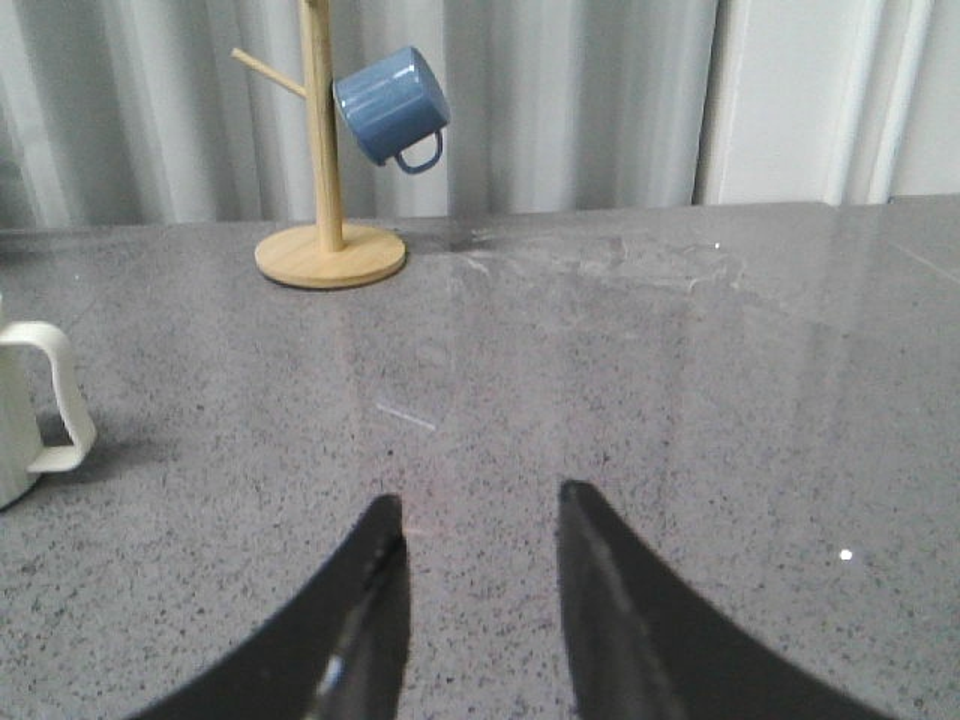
* **the HOME mug @ x=24, y=458 left-right relation to gripper:** left
* **forward distance from the fingertips along the tool axis to the HOME mug @ x=24, y=458 (meters):** 0.212
